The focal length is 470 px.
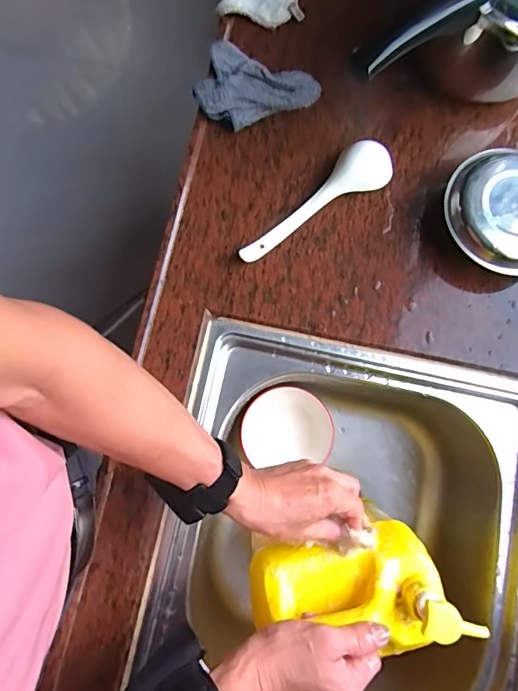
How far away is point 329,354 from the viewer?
55.9cm

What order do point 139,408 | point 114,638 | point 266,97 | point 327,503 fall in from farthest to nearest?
point 266,97
point 114,638
point 327,503
point 139,408

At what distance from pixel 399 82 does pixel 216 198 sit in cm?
28.6

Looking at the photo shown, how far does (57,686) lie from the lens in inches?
19.75

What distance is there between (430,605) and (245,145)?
536 mm

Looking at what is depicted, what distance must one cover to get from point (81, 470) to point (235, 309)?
0.774 ft

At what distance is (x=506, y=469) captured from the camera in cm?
55.7

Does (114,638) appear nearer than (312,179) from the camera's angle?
Yes

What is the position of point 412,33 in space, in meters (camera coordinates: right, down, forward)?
(0.148, -0.302, 0.434)

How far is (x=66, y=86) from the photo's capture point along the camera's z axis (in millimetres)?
1628

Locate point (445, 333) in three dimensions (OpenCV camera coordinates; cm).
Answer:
(22.2, -1.5, 55.5)

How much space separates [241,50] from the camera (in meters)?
0.600

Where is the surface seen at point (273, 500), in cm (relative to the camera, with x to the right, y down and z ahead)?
(1.4, 14.1, 44.0)

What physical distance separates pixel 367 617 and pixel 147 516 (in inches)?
9.62

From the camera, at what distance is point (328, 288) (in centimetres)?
55.8

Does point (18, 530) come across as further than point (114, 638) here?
No

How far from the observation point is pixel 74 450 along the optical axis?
0.447 metres

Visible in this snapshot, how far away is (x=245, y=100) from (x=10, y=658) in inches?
22.92

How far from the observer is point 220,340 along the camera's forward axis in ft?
1.854

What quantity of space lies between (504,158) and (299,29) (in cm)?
32.3

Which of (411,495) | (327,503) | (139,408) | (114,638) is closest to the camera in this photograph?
(139,408)

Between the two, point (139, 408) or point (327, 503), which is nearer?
point (139, 408)

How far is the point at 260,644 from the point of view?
40.6 centimetres
